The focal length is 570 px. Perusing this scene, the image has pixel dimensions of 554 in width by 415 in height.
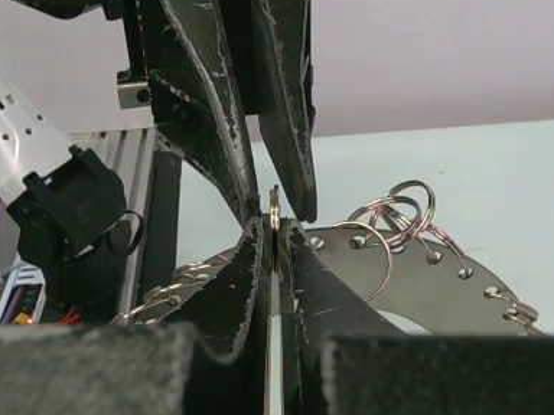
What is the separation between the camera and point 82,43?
72.0 cm

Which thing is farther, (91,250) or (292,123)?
(91,250)

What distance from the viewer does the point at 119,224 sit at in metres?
0.574

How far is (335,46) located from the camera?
75.3cm

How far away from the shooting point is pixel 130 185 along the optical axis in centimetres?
69.9

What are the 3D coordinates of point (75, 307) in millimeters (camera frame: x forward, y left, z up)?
(527, 185, -92)

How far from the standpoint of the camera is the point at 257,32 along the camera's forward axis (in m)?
0.179

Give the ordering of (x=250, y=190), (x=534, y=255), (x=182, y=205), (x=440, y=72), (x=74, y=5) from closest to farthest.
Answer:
(x=250, y=190), (x=74, y=5), (x=534, y=255), (x=182, y=205), (x=440, y=72)

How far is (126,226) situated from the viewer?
1.954ft

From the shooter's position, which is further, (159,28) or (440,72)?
(440,72)

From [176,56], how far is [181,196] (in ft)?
1.657

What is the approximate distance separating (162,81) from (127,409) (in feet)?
0.574

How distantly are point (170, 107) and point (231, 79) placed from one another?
0.041 metres

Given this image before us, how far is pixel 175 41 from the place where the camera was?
0.609ft

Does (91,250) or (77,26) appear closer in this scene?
(91,250)

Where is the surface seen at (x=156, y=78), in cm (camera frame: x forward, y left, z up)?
(19.7, 4.3, 4.6)

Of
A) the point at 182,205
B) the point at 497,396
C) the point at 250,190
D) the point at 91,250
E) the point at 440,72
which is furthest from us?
the point at 440,72

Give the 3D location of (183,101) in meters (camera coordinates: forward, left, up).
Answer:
(0.192, 0.032, 0.037)

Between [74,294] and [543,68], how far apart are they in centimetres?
69.7

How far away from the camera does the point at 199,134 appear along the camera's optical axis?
186 millimetres

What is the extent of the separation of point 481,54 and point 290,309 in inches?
30.78

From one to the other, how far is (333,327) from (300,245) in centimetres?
4.1

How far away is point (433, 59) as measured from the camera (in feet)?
2.555
